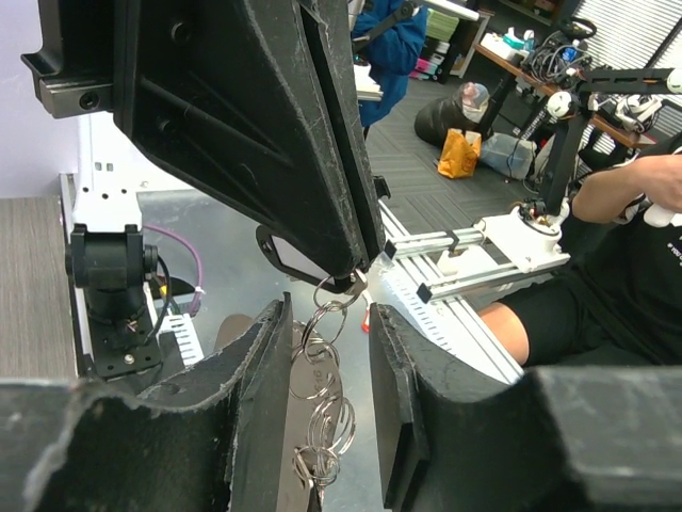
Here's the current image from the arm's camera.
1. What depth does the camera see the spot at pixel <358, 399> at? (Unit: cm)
Roughly 54.7 centimetres.
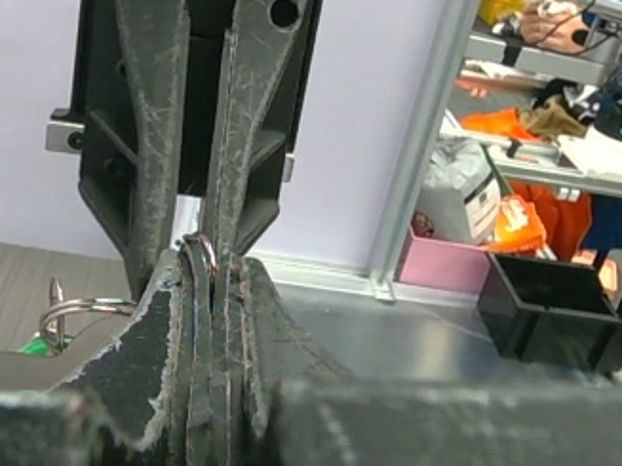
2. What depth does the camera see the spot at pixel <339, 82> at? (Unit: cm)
Roughly 85.4 centimetres.
